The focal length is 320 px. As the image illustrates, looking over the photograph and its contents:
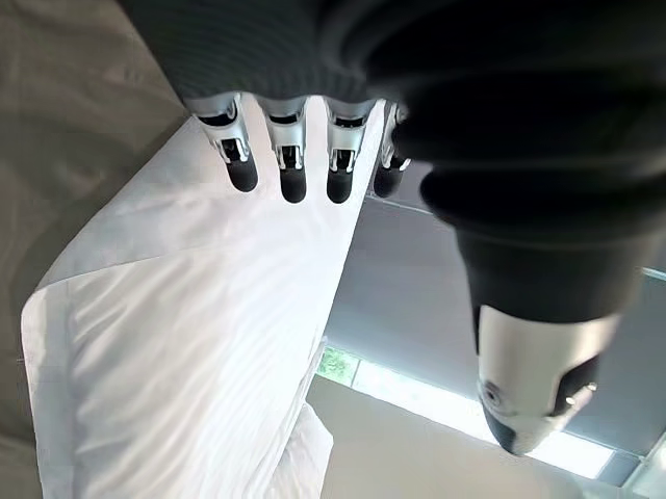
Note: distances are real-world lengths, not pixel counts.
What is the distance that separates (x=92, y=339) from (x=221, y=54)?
0.282 m

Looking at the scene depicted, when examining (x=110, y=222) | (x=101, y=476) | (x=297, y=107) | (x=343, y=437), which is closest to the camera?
(x=297, y=107)

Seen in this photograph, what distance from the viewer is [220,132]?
117 mm

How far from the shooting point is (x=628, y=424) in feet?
5.695

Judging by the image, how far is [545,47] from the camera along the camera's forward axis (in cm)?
4.2

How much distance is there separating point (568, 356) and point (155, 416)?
34.2cm

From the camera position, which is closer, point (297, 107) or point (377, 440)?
point (297, 107)

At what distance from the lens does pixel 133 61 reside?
0.255 metres

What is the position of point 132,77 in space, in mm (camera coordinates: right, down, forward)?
(-162, -149, 258)

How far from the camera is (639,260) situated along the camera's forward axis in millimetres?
54

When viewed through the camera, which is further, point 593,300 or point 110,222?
point 110,222

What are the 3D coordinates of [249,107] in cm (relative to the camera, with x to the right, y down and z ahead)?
(-7.2, -12.9, 26.5)

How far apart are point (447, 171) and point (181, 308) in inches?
10.79

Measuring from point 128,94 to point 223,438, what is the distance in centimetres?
38.4

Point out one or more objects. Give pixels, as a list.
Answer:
- duvet [198, 344]

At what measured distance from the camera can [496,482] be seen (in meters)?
1.591

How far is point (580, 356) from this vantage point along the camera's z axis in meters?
0.063

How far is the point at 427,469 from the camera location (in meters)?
1.504
